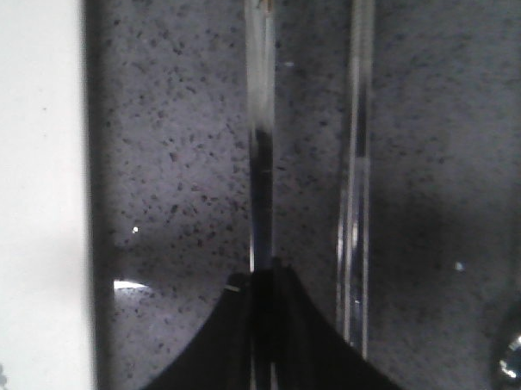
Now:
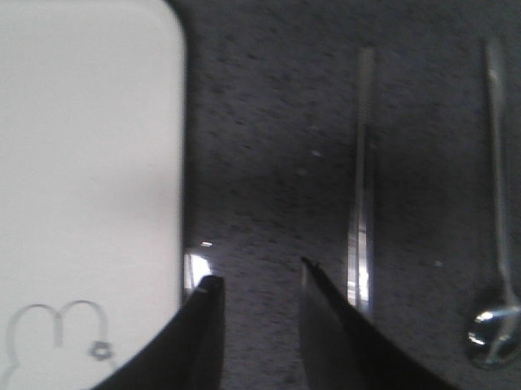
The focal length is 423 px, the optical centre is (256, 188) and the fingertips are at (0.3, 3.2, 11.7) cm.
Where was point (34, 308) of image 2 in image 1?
out of view
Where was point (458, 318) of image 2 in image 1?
[484, 340]
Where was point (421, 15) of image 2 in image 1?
out of view
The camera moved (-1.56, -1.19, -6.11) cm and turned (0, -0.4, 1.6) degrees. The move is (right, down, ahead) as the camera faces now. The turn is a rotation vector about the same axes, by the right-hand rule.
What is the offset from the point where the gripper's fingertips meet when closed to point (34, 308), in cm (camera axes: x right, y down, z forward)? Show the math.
Same point in image 1: out of view, so can't triangulate
Depth ≈ 21.5 cm
Right of the camera = (x - centre x) × depth / focal length = (34 - 256) × 21.5 / 423 = -11.3 cm
Down from the camera = (y - centre y) × depth / focal length = (308 - 188) × 21.5 / 423 = 6.1 cm
From the fingertips = (right, down, depth) - fingertips = (-11.3, 6.1, 21.5) - (0.3, 3.2, 11.7) = (-11.6, 2.9, 9.8) cm
Between the fingers? no
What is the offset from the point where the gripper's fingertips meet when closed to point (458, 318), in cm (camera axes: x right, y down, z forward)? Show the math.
Same point in image 1: (484, 340)
Lens distortion: small
Without the rotation = (484, 340) rotated by (0, 0.4, -1.6) degrees = (492, 334)
Shift in x = 492 - 458 = 34 px
Pixels from centre = 492 - 256 = 236 px
Depth = (focal length × move right - pixels from centre × move ahead) / shift = (423 × (-1.56) - 236 × (-6.11)) / 34 = (-659.88 - (-1441.96)) / 34 = 782.08 / 34 = 23.0 cm
Right of the camera ≈ 10.8 cm
Down from the camera ≈ 6.9 cm
From the fingertips = (right, down, depth) - fingertips = (10.8, 6.9, 23.0) - (0.3, 3.2, 11.7) = (10.5, 3.7, 11.3) cm
Between the fingers? no
